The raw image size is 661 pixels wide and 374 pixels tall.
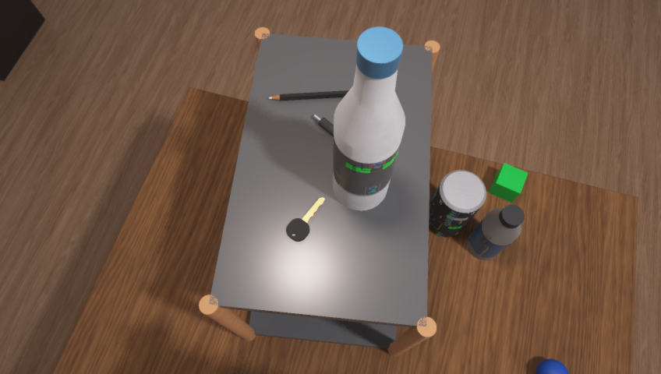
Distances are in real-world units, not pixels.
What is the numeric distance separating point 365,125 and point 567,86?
154.5 centimetres

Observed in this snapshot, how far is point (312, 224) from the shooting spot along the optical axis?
51.0cm

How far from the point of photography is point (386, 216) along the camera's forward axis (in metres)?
0.513

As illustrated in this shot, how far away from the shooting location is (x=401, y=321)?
0.470 metres

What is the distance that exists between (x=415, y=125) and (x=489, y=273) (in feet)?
1.054

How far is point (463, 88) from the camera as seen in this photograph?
1.660 m

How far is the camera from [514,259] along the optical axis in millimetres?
760

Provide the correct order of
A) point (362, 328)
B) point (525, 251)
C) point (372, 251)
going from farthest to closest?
point (525, 251) > point (362, 328) > point (372, 251)

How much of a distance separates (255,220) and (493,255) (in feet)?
1.315

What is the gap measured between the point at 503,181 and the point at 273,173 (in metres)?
0.415

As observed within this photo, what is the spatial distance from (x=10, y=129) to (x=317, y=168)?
59.14 inches

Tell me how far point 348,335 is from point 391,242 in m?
0.256

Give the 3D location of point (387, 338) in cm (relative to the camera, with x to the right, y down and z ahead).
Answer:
(8.2, 22.1, 69.8)

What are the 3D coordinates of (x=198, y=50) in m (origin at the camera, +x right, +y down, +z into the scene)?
(-0.475, -0.492, 1.726)

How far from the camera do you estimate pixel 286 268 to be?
0.491 m

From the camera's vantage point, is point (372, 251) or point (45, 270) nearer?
point (372, 251)

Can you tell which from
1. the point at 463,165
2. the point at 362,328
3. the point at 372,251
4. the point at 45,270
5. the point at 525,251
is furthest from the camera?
the point at 45,270

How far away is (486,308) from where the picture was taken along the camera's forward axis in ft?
2.397

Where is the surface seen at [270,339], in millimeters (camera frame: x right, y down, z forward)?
(-90, 226, 713)

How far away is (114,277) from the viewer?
2.459ft

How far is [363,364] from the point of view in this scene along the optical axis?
699 millimetres

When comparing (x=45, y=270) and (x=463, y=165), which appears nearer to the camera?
(x=463, y=165)

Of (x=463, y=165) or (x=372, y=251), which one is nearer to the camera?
(x=372, y=251)
